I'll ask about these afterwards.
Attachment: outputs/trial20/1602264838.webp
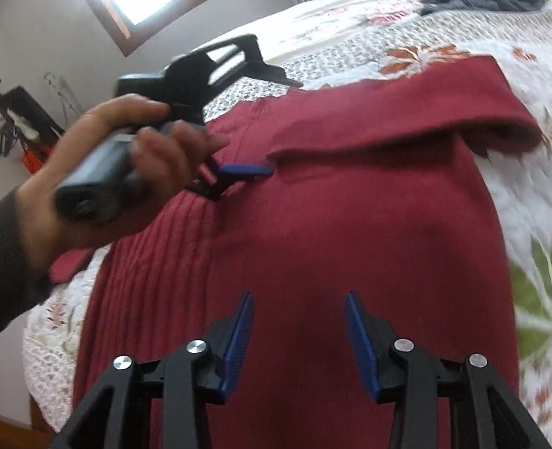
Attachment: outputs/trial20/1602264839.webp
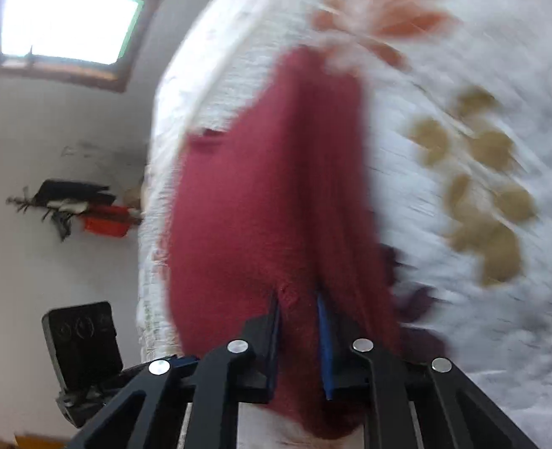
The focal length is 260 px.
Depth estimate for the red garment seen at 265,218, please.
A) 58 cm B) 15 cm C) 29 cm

B) 15 cm

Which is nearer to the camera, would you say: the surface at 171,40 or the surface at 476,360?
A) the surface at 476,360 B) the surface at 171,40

A) the surface at 476,360

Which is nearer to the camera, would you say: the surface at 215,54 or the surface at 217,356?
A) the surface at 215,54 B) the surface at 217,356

B) the surface at 217,356

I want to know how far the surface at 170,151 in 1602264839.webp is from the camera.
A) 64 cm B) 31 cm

A) 64 cm

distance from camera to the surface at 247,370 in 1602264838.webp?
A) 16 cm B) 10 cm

A) 16 cm

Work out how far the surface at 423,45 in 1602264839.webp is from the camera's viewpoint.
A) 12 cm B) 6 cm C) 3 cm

A) 12 cm

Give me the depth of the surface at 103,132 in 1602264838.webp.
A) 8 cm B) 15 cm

B) 15 cm

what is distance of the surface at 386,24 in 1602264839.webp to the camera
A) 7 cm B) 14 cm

B) 14 cm

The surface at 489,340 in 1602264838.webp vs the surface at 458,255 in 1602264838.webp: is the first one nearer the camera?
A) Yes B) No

A) Yes

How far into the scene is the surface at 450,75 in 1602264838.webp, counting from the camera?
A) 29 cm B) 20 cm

B) 20 cm

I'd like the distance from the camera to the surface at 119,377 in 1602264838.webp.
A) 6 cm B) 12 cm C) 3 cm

A) 6 cm

